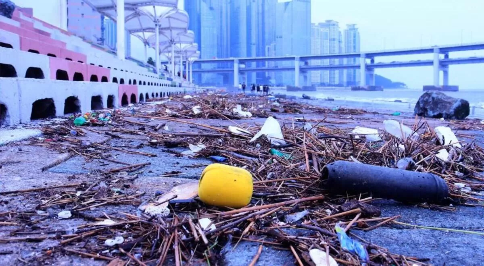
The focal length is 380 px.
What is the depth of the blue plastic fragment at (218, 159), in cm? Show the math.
Endpoints: (209, 158), (227, 159)
Physical span ≈ 13.1 cm
Span in the image = √((227 - 209)² + (159 - 158)²) = 18 px
Depth = focal length × physical span / span in the image = 380 × 13.1 / 18 = 276.6 cm
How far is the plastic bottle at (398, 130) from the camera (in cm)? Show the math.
Endpoints: (383, 122), (417, 139)
Physical span ≈ 36.7 cm
Span in the image = √((417 - 383)² + (139 - 122)²) = 38 px
Depth = focal length × physical span / span in the image = 380 × 36.7 / 38 = 367.0 cm
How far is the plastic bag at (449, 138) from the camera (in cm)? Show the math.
Endpoints: (434, 128), (461, 147)
Physical span ≈ 28.7 cm
Span in the image = √((461 - 434)² + (147 - 128)²) = 33 px
Depth = focal length × physical span / span in the image = 380 × 28.7 / 33 = 330.5 cm
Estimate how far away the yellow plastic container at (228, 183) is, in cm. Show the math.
Endpoints: (198, 185), (253, 185)
Physical span ≈ 23.2 cm
Span in the image = 253 - 198 = 55 px
Depth = focal length × physical span / span in the image = 380 × 23.2 / 55 = 160.3 cm
